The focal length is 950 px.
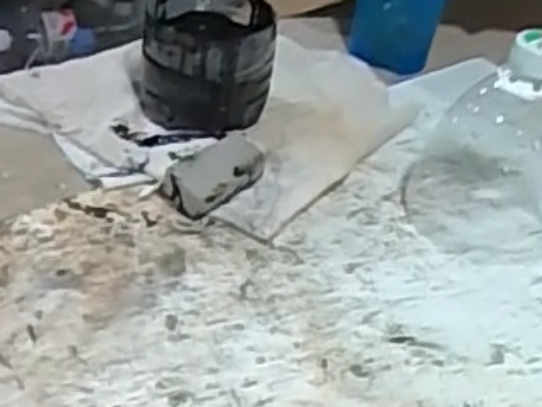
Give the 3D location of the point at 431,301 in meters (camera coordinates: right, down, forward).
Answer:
(0.104, 0.064, 0.631)

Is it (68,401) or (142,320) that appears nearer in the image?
(68,401)

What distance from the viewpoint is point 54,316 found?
0.573 metres

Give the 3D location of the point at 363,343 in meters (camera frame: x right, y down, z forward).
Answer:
(0.057, 0.086, 0.594)

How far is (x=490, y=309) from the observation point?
2.080 ft

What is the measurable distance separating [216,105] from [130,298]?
0.198 metres

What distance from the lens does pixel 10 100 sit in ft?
2.493

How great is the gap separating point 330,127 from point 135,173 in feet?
0.502

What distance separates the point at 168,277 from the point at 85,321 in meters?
0.067

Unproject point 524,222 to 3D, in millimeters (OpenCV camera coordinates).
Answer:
(181, 13, 705)

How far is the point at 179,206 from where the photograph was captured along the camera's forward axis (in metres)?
0.670

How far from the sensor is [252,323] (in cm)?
59.5

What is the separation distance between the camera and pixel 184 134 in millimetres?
737

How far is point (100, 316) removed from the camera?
1.900 ft

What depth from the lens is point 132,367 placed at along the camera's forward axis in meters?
0.551

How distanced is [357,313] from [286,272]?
5.5cm

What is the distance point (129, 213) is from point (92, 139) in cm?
9.0

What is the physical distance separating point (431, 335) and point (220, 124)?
240mm

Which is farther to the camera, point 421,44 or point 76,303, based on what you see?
point 421,44

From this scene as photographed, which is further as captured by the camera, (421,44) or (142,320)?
(421,44)

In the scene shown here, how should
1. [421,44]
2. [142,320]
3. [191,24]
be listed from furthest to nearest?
[421,44]
[191,24]
[142,320]

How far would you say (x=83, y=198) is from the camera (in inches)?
26.43

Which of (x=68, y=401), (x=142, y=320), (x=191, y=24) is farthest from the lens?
(x=191, y=24)
